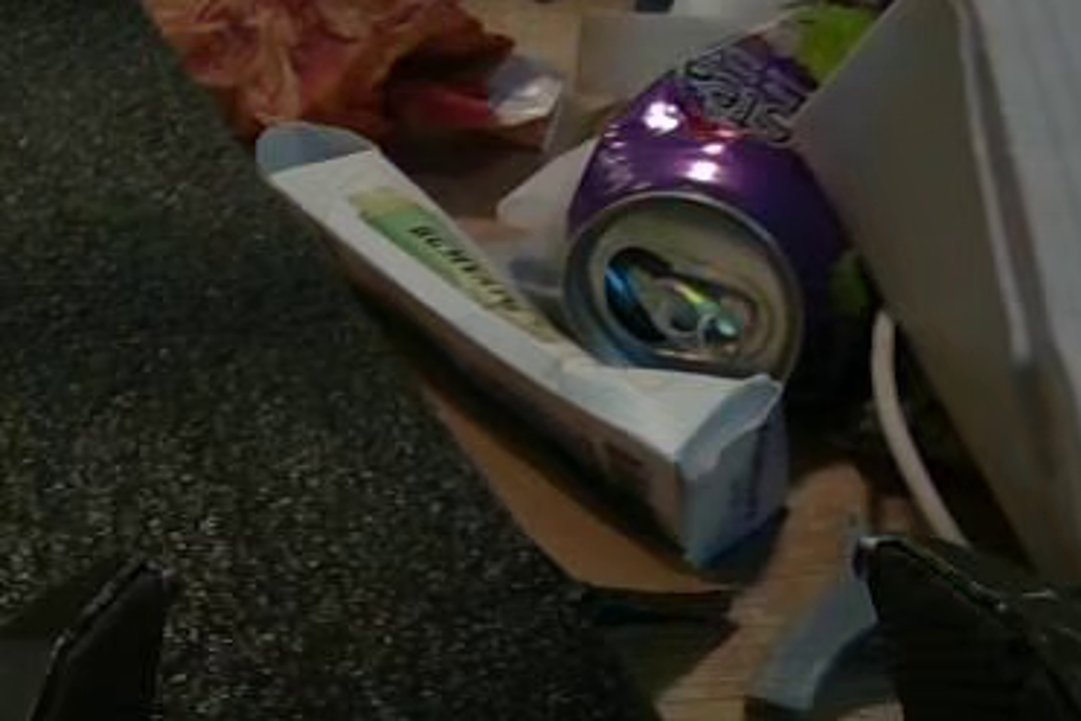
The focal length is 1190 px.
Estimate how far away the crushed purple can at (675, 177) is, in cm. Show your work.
Physical span ≈ 4.5 cm
Edges: (589, 168), (820, 192)
Span in the image = √((820 - 589)² + (192 - 168)²) = 232 px
Distance = focal length · physical span / span in the image = 1190 · 4.5 / 232 = 23.1 cm
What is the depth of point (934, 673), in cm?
9.5
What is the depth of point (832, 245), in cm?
22.3
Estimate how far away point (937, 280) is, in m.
0.205
